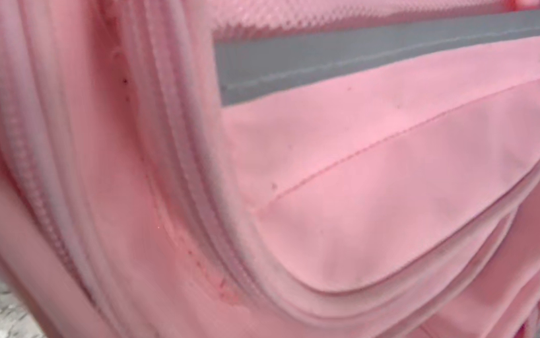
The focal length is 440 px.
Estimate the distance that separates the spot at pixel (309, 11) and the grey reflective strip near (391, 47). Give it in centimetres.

3.2cm.

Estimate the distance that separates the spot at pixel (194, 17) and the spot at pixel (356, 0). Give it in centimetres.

5.4cm.

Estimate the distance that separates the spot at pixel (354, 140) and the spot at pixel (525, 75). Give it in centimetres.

12.2cm.

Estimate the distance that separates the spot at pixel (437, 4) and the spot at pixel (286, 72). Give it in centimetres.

7.1cm.

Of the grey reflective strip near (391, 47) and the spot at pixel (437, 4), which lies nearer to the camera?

The grey reflective strip near (391, 47).

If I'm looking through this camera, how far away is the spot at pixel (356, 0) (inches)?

4.4in.

